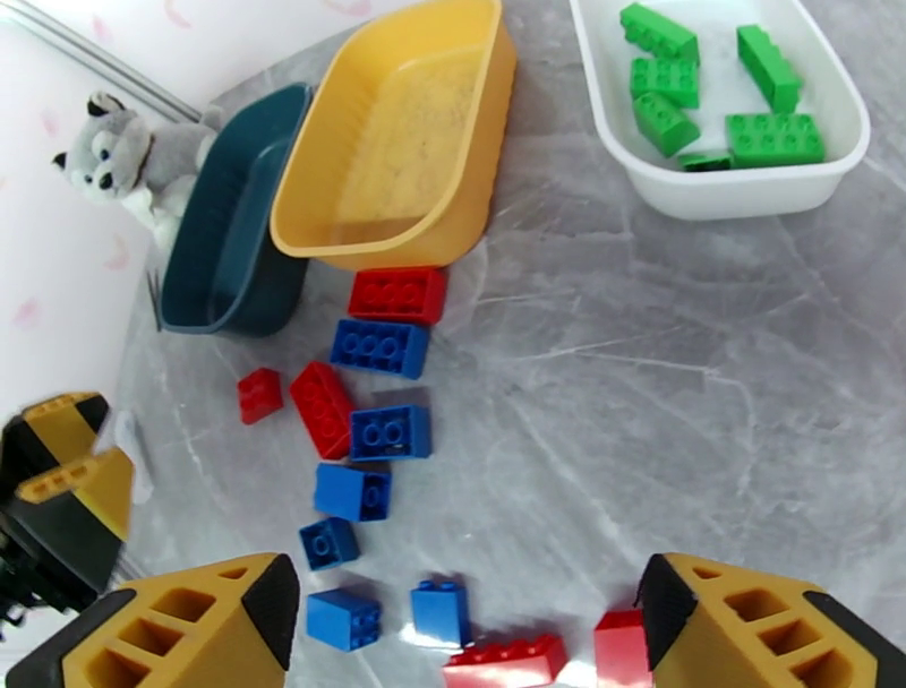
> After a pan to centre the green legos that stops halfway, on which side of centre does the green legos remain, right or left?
right
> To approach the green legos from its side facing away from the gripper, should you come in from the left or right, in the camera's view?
right
